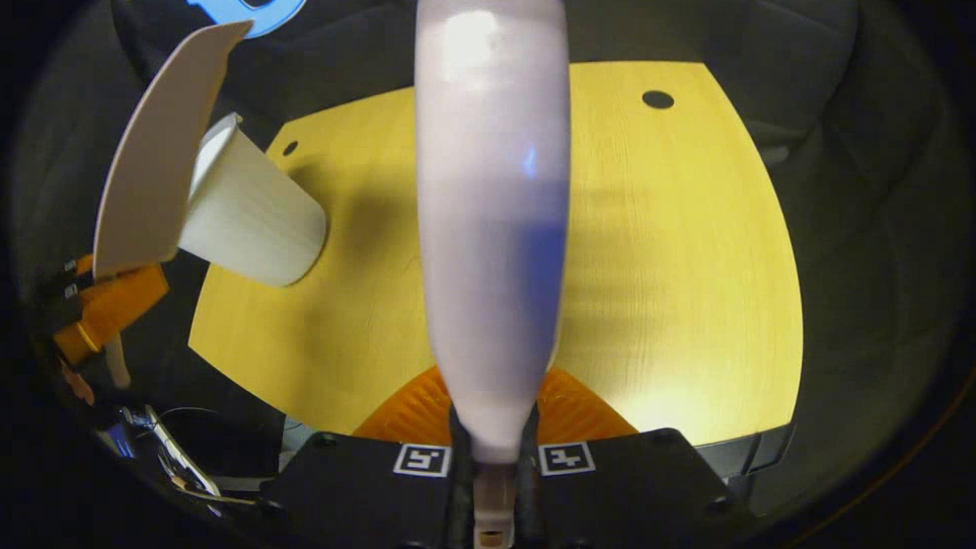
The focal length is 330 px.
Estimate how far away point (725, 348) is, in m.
0.237
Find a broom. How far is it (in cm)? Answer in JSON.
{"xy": [491, 210], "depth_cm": 7.7}
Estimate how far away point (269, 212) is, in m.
0.352
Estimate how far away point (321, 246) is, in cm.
45.1
